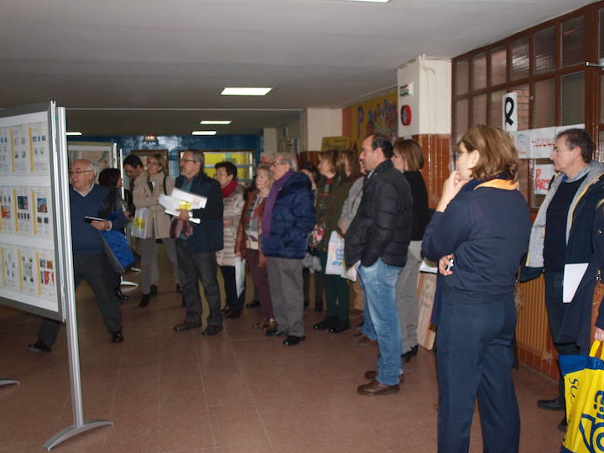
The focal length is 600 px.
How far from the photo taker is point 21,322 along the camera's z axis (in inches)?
238

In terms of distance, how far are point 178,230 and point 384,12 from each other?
2523 millimetres

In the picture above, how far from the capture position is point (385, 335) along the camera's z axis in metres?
3.82

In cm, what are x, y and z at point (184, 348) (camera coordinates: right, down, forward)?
(-98, 102, 503)

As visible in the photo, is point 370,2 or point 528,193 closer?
point 370,2

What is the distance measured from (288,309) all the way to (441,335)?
275 centimetres

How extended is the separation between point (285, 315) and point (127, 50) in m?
2.63

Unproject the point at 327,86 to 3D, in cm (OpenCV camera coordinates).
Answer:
(33, -177, 771)

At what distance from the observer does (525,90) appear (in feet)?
15.0

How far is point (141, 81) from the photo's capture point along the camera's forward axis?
7.02 meters

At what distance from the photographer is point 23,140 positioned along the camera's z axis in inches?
133

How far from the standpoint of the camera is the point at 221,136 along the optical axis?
58.4 ft

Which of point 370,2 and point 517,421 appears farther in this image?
point 370,2

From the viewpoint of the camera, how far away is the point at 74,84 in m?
7.14

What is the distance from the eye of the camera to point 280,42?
4990mm

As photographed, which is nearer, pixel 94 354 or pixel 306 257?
pixel 94 354

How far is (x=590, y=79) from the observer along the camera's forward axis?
3800 millimetres

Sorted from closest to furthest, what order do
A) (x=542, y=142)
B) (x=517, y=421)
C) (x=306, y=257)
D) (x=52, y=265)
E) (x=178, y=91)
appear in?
(x=517, y=421)
(x=52, y=265)
(x=542, y=142)
(x=306, y=257)
(x=178, y=91)

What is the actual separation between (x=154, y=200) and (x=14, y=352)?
230 centimetres

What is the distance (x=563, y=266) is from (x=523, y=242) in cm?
117

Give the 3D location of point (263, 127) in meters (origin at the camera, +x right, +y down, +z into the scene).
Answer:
(-0.90, -2.34, 14.48)

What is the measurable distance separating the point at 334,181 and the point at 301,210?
2.11ft

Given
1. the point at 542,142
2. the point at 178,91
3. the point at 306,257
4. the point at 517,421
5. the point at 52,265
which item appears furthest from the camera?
the point at 178,91
